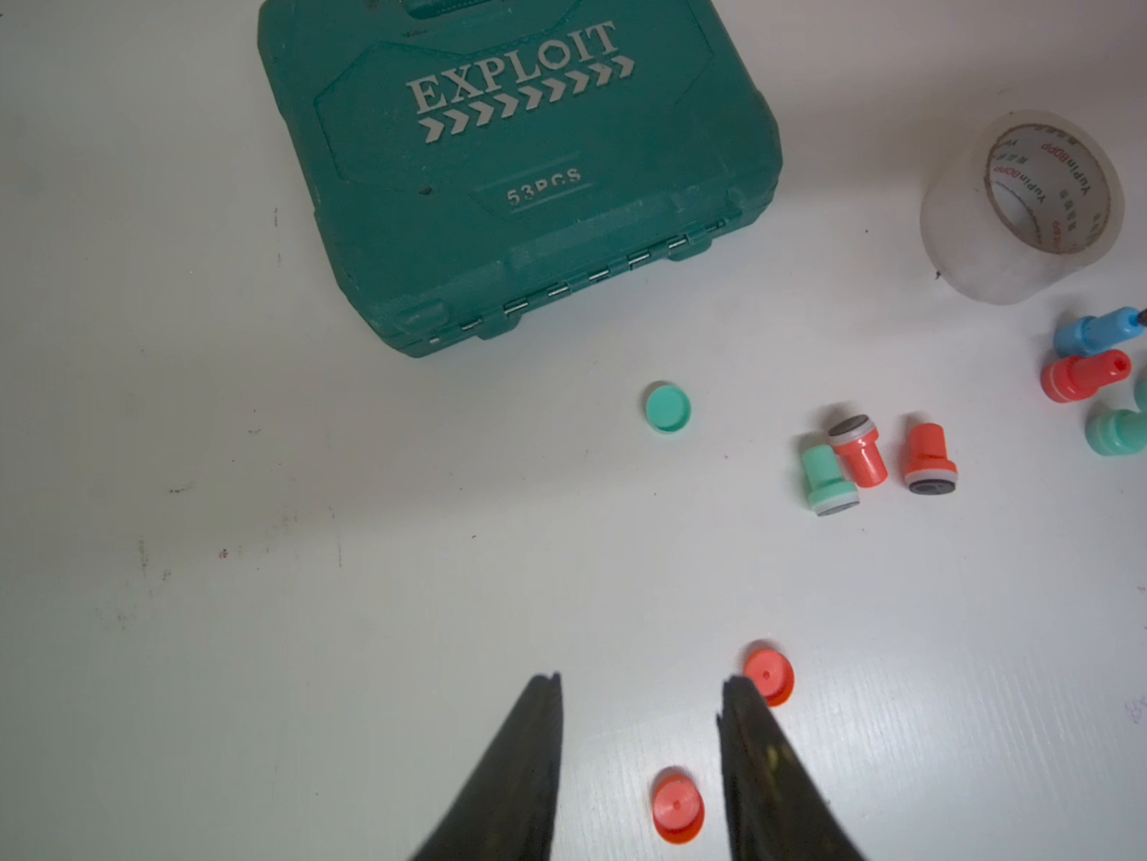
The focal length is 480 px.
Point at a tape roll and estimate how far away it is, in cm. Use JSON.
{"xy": [1024, 201], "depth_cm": 33.1}
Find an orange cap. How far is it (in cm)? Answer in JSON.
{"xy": [766, 665], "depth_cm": 26.1}
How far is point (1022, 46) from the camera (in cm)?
35.9
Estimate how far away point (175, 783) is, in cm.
23.0
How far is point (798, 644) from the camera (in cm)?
26.6
